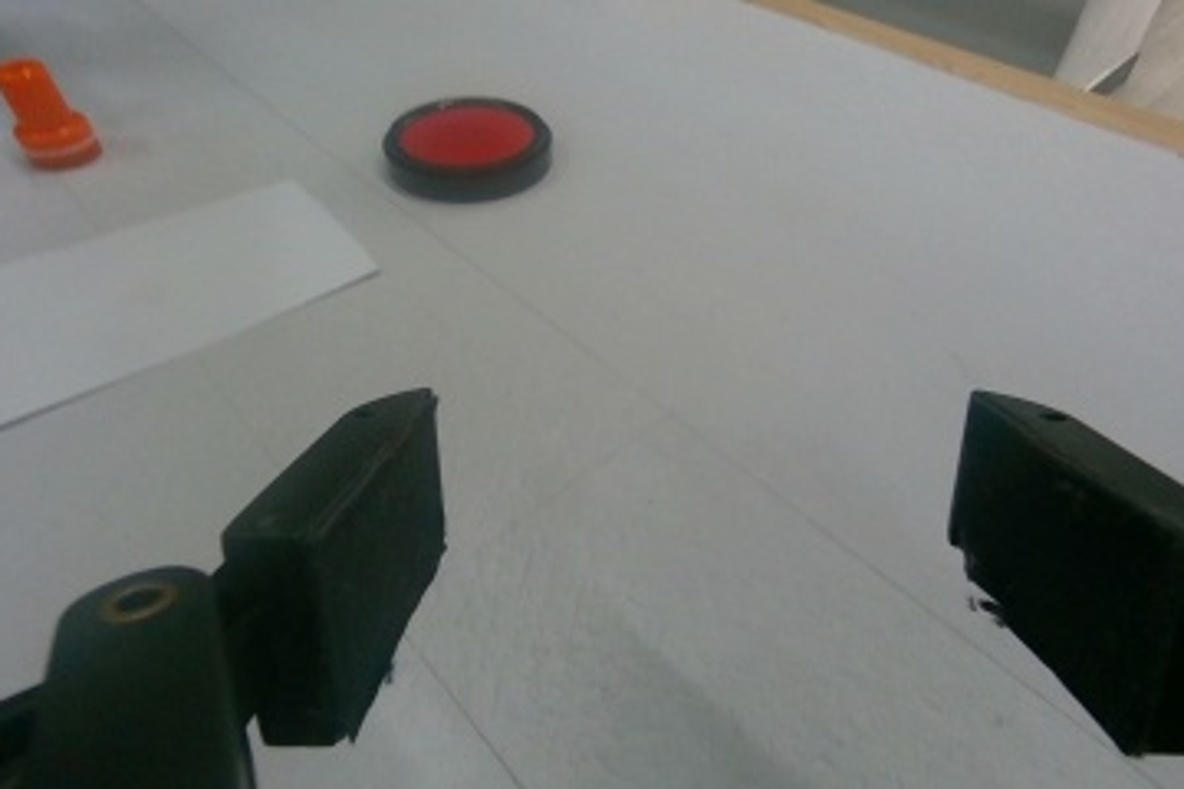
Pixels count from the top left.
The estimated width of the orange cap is 0.9 in.
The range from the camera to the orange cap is 11.2 in.
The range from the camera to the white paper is 8.9 in.
